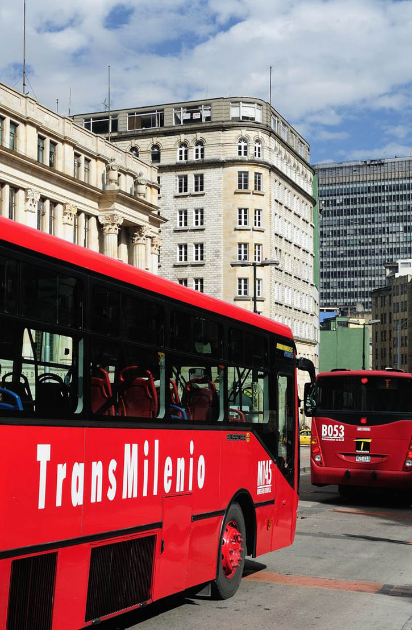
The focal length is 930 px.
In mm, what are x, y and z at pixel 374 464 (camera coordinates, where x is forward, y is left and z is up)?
(18891, -3442, -3054)

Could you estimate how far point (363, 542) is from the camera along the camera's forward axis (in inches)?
536

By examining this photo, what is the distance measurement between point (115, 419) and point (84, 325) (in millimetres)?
792

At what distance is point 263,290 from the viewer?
7838 centimetres

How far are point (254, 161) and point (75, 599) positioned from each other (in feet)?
245

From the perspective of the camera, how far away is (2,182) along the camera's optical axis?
164 feet

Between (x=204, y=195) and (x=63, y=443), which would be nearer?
(x=63, y=443)

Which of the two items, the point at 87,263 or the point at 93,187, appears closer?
the point at 87,263

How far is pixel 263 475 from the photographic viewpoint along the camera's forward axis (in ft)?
33.3

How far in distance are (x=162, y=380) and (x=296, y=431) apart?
449cm

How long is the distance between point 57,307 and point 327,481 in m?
14.4

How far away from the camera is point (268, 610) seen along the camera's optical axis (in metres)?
8.61

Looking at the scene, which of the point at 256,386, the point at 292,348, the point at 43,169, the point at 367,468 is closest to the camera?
the point at 256,386

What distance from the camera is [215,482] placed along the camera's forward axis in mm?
8664

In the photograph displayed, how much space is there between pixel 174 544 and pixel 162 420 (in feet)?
3.48

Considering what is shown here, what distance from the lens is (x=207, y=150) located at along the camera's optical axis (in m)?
79.6

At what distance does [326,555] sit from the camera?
12203 millimetres

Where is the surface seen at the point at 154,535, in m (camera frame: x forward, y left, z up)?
(7.27, 0.41, -1.73)

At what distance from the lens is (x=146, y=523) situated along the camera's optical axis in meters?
7.12

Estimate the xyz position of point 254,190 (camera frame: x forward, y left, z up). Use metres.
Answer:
(78.94, -4.12, 10.58)

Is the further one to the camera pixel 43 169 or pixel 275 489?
pixel 43 169

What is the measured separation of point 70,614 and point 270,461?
4766 mm

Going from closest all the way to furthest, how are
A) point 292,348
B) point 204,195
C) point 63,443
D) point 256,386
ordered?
point 63,443, point 256,386, point 292,348, point 204,195
